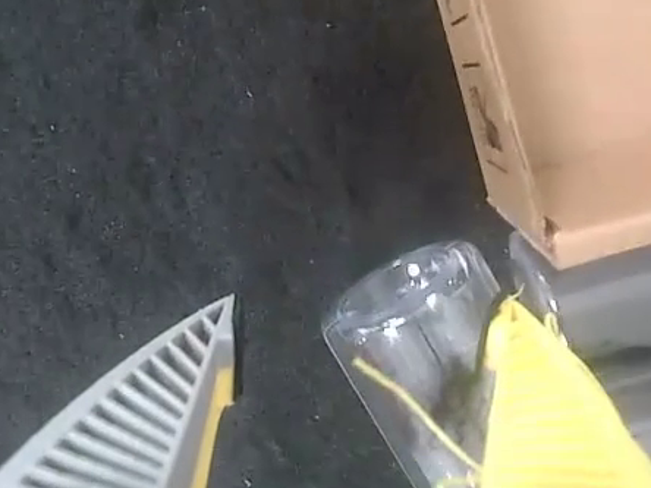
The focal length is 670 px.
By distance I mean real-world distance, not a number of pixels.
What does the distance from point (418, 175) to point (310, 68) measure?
0.127 feet

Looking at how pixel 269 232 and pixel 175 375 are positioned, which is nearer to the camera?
pixel 175 375

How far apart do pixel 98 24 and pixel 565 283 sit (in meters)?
0.131

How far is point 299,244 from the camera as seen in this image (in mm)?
177

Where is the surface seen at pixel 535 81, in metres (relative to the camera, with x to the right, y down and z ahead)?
(0.051, -0.040, 0.163)

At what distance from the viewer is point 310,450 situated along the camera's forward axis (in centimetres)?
19.1

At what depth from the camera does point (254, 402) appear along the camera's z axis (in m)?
0.188

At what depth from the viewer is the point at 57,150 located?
0.568 ft

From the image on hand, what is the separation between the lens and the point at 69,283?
181mm

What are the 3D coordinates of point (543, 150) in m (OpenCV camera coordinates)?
(0.054, -0.023, 0.167)

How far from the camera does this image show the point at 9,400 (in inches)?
7.48

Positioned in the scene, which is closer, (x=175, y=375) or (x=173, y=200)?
(x=175, y=375)

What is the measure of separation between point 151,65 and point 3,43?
39 millimetres

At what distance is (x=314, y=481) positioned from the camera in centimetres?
19.3

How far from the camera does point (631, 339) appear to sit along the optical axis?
162mm

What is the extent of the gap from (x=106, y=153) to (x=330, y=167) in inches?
2.32

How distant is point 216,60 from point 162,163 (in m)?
0.030

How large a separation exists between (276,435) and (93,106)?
103mm

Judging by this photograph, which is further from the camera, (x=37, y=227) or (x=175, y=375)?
(x=37, y=227)

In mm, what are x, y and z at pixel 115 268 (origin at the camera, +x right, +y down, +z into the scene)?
(-57, 7, 180)

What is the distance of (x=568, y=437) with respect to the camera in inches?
3.72
